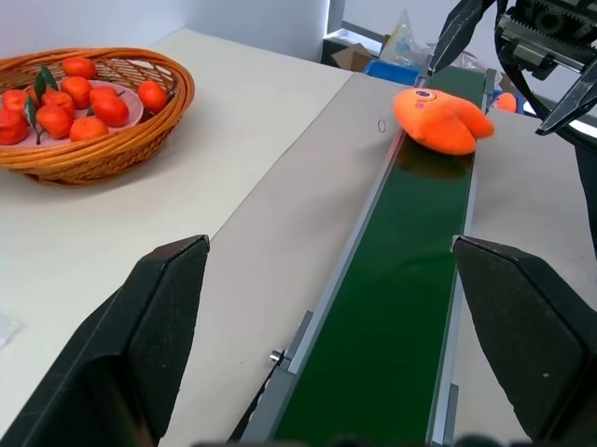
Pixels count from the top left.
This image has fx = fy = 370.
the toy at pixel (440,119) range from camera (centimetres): 36.0
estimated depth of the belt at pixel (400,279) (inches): 10.1
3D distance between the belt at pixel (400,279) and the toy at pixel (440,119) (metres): 0.190
